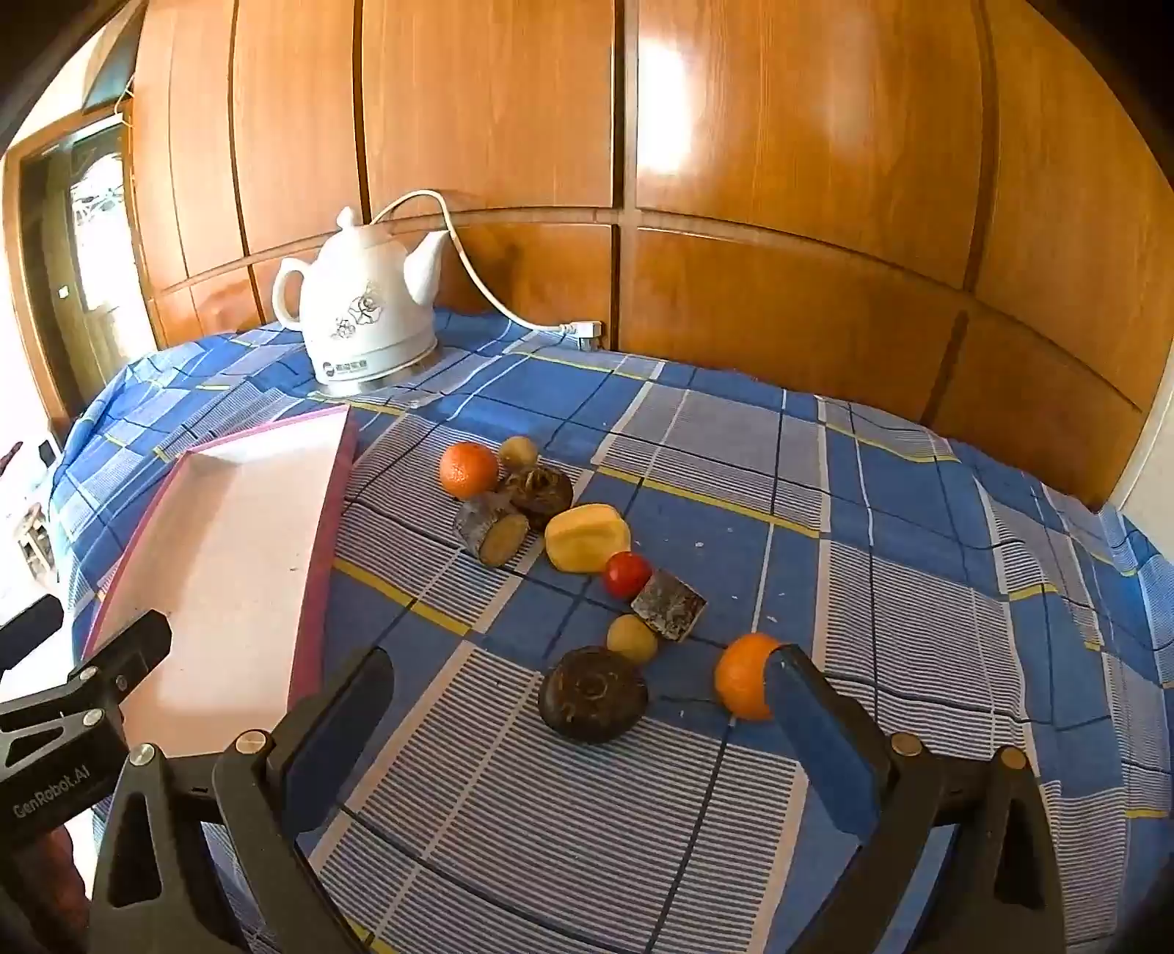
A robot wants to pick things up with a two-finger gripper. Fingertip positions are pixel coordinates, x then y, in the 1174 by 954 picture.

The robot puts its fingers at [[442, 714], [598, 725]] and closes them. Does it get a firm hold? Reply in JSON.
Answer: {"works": false, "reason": "finger_hits_object"}

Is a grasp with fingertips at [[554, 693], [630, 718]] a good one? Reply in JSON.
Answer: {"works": false, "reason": "too_narrow"}

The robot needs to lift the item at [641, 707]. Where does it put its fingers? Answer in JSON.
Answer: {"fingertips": [[519, 691], [667, 707]]}

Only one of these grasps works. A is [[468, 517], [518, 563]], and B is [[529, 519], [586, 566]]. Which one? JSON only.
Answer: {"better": "A", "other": "slips"}

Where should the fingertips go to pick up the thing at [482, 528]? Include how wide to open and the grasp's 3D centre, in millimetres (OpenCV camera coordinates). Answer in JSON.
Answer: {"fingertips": [[450, 512], [533, 574]], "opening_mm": 72, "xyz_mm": [-51, 16, 254]}

